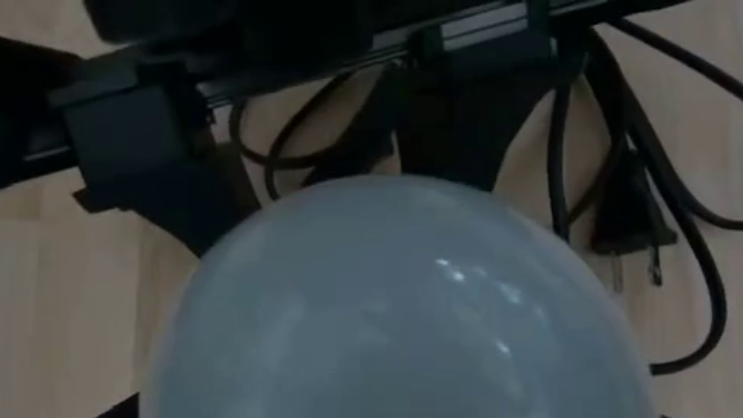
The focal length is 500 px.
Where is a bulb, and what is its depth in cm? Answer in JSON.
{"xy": [398, 407], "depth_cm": 5.8}
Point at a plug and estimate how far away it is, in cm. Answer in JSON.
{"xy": [631, 230], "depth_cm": 18.8}
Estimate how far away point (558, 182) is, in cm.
19.8
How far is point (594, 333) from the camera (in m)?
0.062
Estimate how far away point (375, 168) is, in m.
0.200
